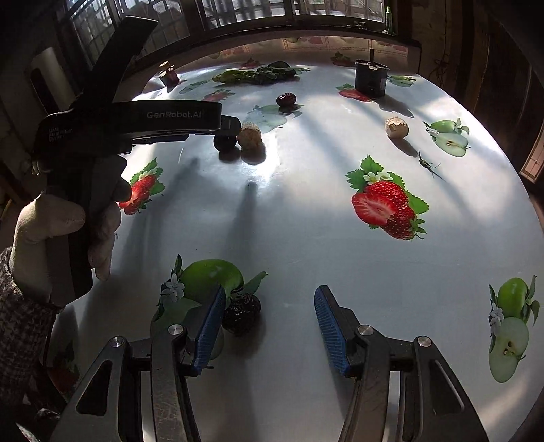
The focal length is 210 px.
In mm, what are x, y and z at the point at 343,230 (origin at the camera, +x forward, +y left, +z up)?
(148, -55, 3)

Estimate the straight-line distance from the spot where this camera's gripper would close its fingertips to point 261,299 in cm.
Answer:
0.8

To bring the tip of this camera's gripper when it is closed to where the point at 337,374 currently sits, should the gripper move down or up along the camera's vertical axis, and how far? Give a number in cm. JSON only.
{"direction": "down", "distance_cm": 4.6}

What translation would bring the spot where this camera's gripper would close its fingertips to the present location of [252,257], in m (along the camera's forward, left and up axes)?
(0.019, 0.013, 0.021)

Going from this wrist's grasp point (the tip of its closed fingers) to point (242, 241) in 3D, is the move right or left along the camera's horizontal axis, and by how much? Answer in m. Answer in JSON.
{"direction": "left", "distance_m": 0.021}

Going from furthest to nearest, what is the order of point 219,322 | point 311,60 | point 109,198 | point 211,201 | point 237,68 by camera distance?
point 237,68
point 311,60
point 211,201
point 109,198
point 219,322

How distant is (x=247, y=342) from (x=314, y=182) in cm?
13.9

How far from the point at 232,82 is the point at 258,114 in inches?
8.80

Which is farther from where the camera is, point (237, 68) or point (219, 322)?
point (237, 68)

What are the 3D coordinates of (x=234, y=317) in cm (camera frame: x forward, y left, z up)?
(11.2, 2.0, -4.8)

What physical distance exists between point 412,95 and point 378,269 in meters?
0.392

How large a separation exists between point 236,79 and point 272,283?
1.494 feet

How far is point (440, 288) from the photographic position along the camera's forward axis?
109 mm

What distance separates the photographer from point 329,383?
96 mm

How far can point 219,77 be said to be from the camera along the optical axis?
0.371 meters

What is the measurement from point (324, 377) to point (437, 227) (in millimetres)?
146

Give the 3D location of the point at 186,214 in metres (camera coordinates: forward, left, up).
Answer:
(0.180, 0.075, 0.018)

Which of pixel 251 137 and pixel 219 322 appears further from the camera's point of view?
pixel 251 137

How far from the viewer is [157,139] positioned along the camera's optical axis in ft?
0.617

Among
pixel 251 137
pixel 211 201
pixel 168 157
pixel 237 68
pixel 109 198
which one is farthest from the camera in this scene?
pixel 237 68

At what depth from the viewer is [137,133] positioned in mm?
91

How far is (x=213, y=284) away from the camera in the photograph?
142 mm

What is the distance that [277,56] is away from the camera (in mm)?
450

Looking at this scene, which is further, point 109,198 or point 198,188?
point 198,188

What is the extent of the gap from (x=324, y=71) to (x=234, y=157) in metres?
0.377

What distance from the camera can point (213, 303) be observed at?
0.305 feet

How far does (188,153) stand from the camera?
0.235 metres
